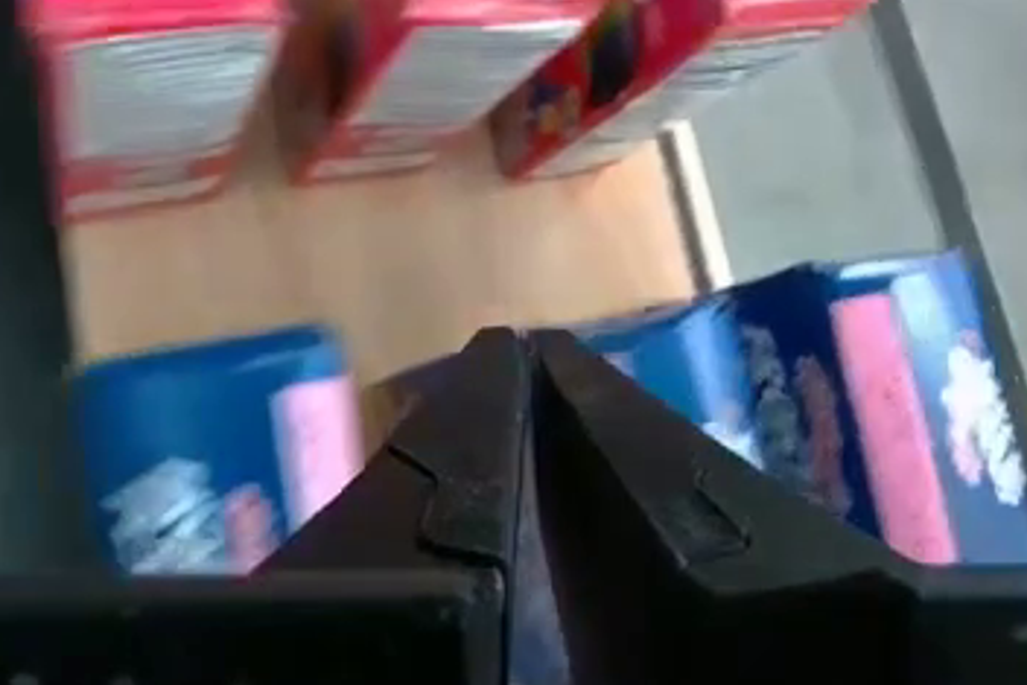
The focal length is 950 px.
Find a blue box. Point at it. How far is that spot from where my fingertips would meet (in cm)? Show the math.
Where the fingertips would meet: pixel (545, 381), depth ~ 10.9 cm
Blue box: pixel (220, 418), depth ~ 14.4 cm
Ahead = object depth - fingertip depth = 14.4 - 10.9 = 3.5 cm
Right of the fingertips ~ -4.6 cm
Down from the fingertips ~ 1.2 cm
Straight-line distance = sqrt(ahead**2 + right**2 + down**2) = sqrt(3.5**2 + (-4.6)**2 + 1.2**2) = 5.9 cm
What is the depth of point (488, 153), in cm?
31.1
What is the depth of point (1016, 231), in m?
1.598
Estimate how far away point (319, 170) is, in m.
0.270
